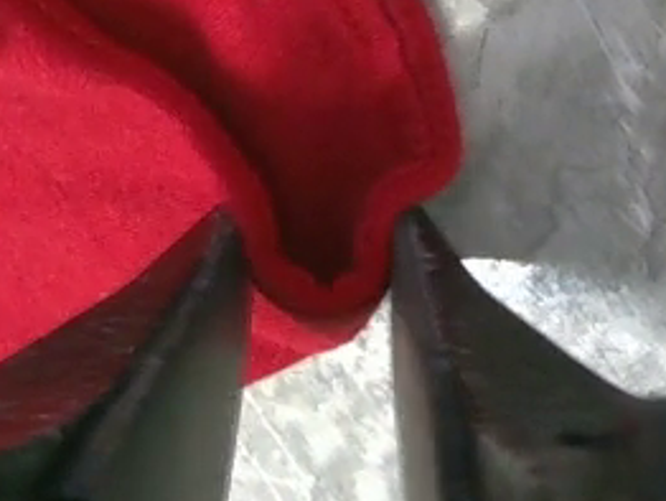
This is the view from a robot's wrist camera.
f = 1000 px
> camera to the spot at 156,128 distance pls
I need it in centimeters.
About 15.0 cm
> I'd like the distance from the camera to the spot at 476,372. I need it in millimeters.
About 87 mm
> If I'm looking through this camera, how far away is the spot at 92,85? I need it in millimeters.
About 148 mm
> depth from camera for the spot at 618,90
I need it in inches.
About 4.9 in
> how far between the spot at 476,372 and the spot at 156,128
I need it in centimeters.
About 8.0 cm
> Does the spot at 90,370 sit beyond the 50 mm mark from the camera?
Yes
